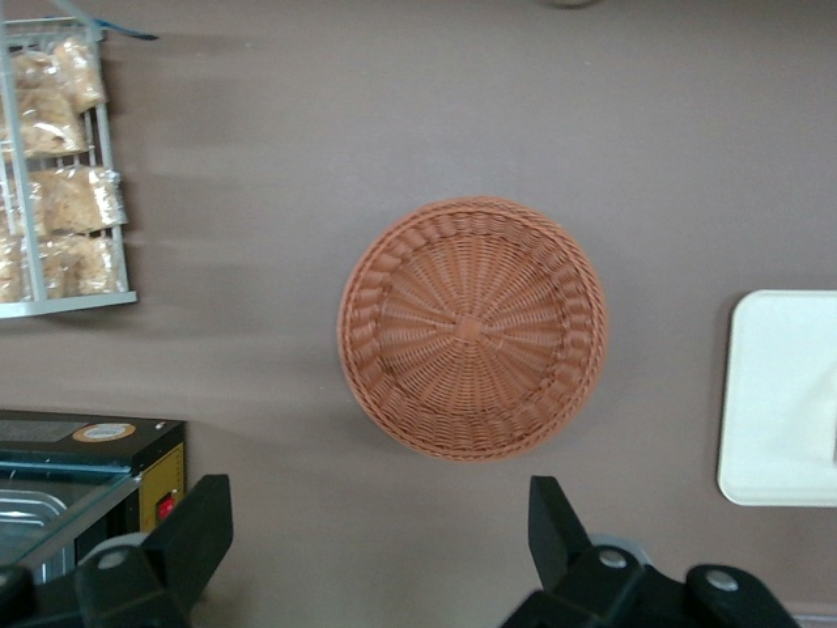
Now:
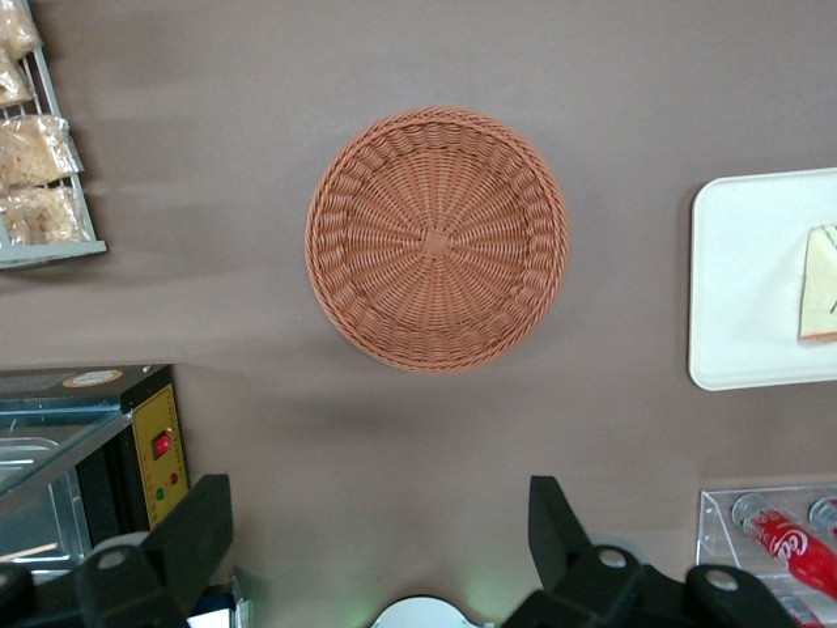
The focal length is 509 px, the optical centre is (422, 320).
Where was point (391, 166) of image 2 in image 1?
[433, 248]
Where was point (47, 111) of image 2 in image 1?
[100, 163]
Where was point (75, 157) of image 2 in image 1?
[120, 209]
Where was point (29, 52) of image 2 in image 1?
[92, 107]
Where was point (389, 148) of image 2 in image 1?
[433, 231]
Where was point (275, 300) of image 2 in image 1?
[299, 367]
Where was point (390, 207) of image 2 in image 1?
[427, 287]
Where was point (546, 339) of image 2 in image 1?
[572, 434]
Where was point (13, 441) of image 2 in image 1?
[12, 493]
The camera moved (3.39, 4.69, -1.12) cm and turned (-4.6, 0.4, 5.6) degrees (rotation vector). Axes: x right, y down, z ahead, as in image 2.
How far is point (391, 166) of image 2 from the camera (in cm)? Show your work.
In image 1: (433, 248)
Lens distortion: small
Without the rotation = (433, 248) rotated by (4.6, -0.4, -5.6) degrees = (420, 205)
Shift in y = 205 - 166 = 39 px
Pixels from centre = 205 - 320 = -115 px
Depth = (focal length · move down - pixels from centre · move ahead) / shift = (509 · 4.69 - (-115) · (-1.12)) / 39 = (2387.21 - 128.8) / 39 = 2258.41 / 39 = 57.9 cm
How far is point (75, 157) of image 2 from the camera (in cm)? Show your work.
In image 1: (120, 209)
Lens distortion: small
Without the rotation = (120, 209) rotated by (4.6, -0.4, -5.6) degrees = (98, 196)
Shift in y = 196 - 157 = 39 px
Pixels from centre = 196 - 320 = -124 px
Depth = (focal length · move down - pixels from centre · move ahead) / shift = (509 · 4.69 - (-124) · (-1.12)) / 39 = (2387.21 - 138.88) / 39 = 2248.33 / 39 = 57.6 cm
